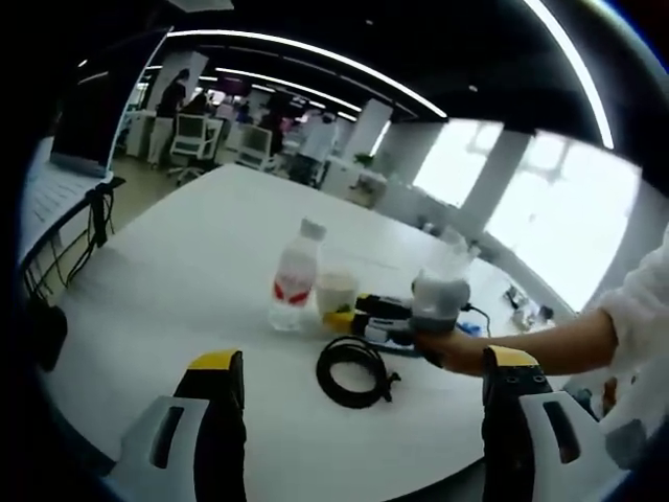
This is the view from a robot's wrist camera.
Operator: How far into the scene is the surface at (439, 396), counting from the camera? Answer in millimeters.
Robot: 313 millimeters
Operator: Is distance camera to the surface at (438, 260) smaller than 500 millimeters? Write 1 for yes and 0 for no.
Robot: 0
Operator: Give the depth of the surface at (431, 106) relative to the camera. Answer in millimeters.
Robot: 3736 millimeters
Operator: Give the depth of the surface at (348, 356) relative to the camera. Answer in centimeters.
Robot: 32.0 centimeters
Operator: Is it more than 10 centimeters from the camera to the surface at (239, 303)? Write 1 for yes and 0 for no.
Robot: 1
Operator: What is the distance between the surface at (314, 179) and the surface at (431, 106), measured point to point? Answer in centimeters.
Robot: 315.7 centimeters
